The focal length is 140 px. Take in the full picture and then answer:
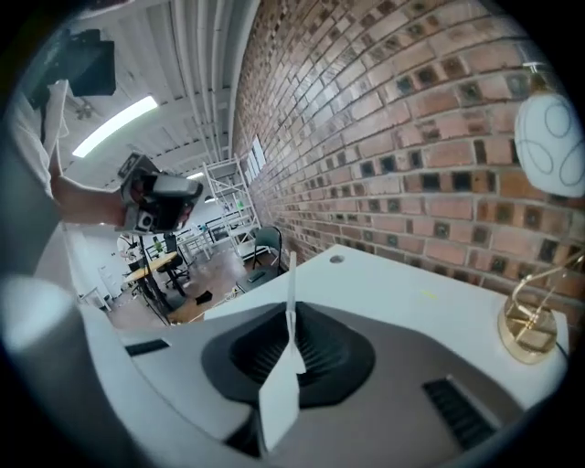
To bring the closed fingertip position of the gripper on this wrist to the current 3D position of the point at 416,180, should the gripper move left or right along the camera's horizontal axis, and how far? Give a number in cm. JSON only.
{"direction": "right", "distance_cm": 33.0}

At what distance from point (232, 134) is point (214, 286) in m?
2.684

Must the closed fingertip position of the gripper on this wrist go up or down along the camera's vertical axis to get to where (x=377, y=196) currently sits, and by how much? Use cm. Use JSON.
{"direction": "up", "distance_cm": 16.8}

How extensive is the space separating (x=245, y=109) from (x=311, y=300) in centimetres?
171.0

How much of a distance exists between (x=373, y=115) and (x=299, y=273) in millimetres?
564

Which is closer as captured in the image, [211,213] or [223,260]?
[223,260]

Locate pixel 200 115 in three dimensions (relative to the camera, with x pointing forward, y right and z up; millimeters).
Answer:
(1508, -1405, 1786)

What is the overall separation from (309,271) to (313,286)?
88mm

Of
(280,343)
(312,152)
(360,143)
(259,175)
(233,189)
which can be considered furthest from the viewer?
(233,189)

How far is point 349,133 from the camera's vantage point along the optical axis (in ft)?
1.270

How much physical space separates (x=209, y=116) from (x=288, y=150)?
1.953m

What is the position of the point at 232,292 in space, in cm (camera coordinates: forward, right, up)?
(171.3, -81.3, -84.8)

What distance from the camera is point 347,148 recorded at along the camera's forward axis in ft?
1.387

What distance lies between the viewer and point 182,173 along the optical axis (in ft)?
11.539

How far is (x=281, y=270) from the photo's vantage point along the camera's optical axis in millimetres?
1166

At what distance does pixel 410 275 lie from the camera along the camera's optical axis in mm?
302

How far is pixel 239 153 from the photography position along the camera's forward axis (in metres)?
2.021

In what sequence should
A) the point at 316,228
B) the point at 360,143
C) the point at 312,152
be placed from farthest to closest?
the point at 316,228, the point at 312,152, the point at 360,143

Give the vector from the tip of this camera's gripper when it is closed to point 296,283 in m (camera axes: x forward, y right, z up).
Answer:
(0.333, 0.023, -0.122)

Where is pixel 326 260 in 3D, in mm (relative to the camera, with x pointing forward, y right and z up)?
(513, 134, -114)

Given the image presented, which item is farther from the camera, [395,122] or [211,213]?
[211,213]

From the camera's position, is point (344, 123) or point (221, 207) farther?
point (221, 207)

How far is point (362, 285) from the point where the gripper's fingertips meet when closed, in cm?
32.5

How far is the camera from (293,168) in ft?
2.612

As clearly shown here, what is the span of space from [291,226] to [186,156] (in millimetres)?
3425

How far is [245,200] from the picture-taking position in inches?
99.92

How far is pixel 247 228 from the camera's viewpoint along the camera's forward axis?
2664mm
